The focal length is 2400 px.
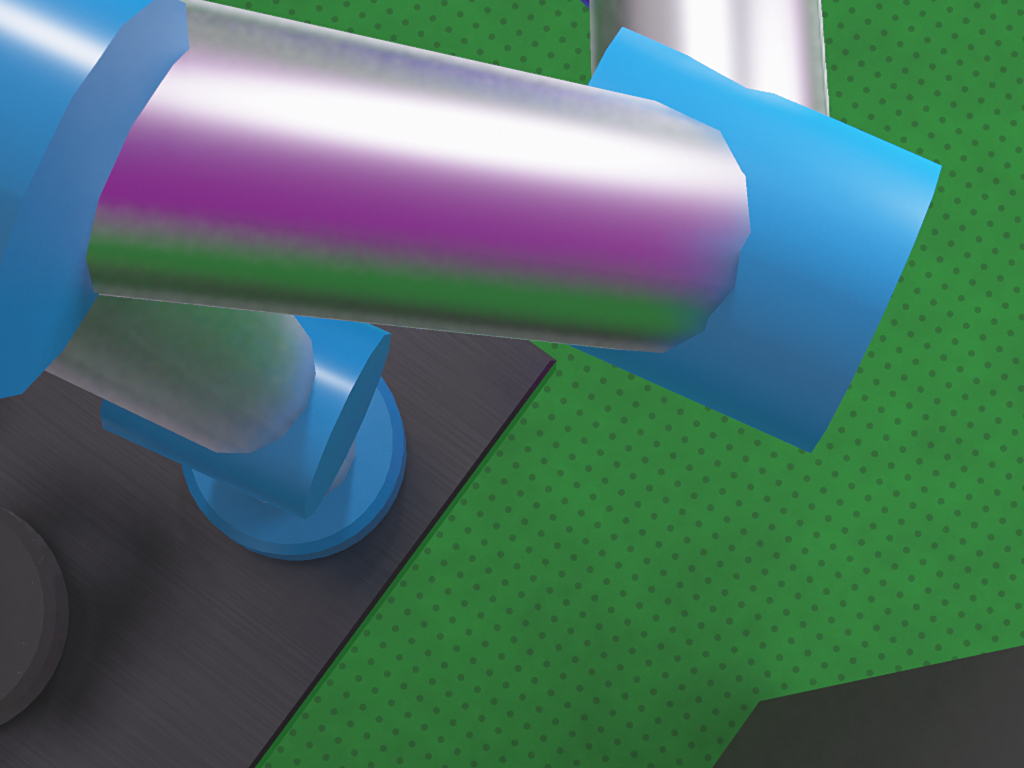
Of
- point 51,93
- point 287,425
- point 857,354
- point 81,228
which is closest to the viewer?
point 51,93

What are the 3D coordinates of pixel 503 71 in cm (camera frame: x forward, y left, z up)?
(45.0, 0.2, 5.9)

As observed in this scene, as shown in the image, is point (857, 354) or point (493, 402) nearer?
point (857, 354)

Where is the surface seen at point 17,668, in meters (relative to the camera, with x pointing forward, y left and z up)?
(0.928, 0.192, -0.110)

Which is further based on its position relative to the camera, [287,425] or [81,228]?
[287,425]

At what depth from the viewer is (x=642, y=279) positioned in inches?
18.14

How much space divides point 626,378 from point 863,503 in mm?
215

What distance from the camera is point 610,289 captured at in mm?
457

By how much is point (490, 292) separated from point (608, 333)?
0.137 feet

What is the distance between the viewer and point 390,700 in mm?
1901

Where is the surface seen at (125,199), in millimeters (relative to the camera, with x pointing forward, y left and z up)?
(371, 60, 29)

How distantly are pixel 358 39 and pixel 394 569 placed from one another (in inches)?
22.13

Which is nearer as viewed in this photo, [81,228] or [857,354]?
[81,228]

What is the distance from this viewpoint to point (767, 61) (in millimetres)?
504

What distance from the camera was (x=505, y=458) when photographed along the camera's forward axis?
1.93 meters

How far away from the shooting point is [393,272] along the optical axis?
41.9 centimetres

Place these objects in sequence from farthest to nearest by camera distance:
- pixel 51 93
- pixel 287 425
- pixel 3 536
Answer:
pixel 3 536, pixel 287 425, pixel 51 93

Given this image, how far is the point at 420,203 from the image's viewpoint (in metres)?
0.41

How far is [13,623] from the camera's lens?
93.1 centimetres

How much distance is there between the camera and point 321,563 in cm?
96.9

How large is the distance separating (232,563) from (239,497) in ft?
0.14

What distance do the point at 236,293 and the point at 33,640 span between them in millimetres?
555

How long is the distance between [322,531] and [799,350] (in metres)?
0.48
